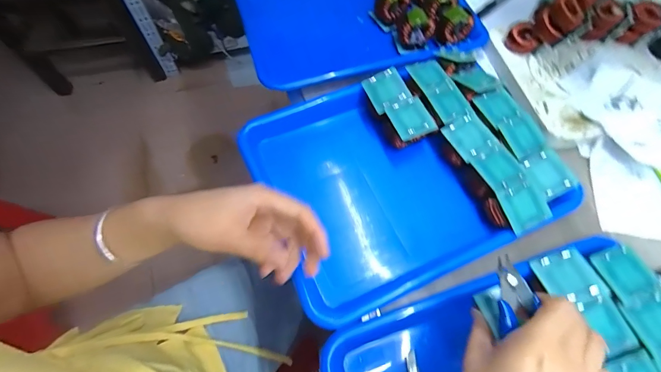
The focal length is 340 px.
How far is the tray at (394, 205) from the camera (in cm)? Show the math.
Opposite edges: (318, 97), (416, 290)
Real span ≈ 25.3 cm
Apparent span = sqrt((416 - 318)^2 + (290 - 97)^2) = 216 px
Distance from the camera = focal length * real span / apparent span = 340 * 25.3 / 216 = 39.8 cm
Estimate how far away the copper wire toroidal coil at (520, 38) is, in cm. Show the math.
Opposite edges: (504, 42), (540, 42)
Real span ≈ 5.0 cm
Apparent span = 540 - 504 = 36 px
Distance from the camera = focal length * real span / apparent span = 340 * 5.0 / 36 = 47.2 cm
